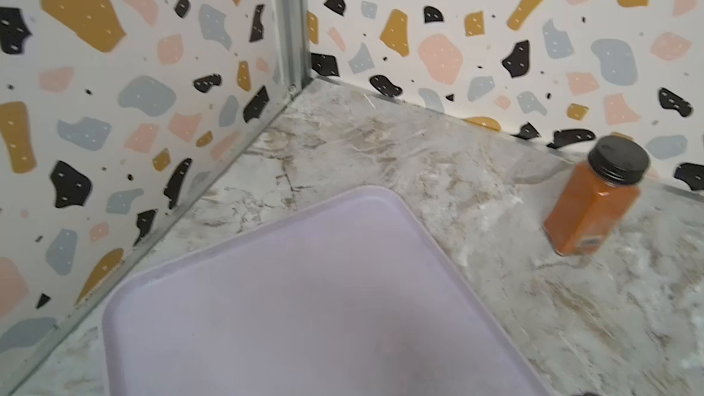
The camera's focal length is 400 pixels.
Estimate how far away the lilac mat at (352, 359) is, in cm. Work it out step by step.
Physical size ≈ 30.6 cm
Edges: (106, 359), (523, 359)
Apparent size = 523 - 106 = 417 px
Depth = focal length * physical size / apparent size = 400 * 30.6 / 417 = 29.4 cm
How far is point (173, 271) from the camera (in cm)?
33.9
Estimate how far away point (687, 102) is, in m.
0.412
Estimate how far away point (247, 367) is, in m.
0.287
